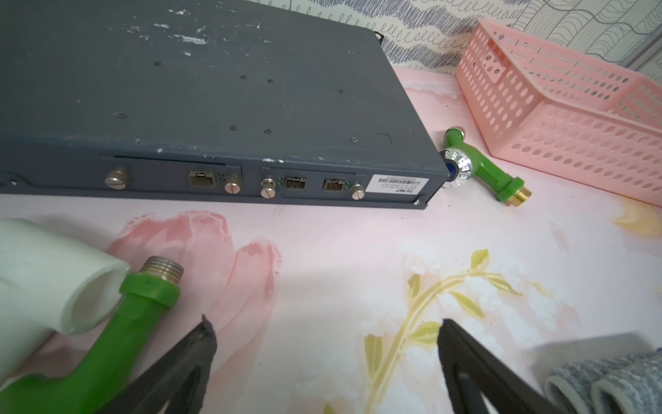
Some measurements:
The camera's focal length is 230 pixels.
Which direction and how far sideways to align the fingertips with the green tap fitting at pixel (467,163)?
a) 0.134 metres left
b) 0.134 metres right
b
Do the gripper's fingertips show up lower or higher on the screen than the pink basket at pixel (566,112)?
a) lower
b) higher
a
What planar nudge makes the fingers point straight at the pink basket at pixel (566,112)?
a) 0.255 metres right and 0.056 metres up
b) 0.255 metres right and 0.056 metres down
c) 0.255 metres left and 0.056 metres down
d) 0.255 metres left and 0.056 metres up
a
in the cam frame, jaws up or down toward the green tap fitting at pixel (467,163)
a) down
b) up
b
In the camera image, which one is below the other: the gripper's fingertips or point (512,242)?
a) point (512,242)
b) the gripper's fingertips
b
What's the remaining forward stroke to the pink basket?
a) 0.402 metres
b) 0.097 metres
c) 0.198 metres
c
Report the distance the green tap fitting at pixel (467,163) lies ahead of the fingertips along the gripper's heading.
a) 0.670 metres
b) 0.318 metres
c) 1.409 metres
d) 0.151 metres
d
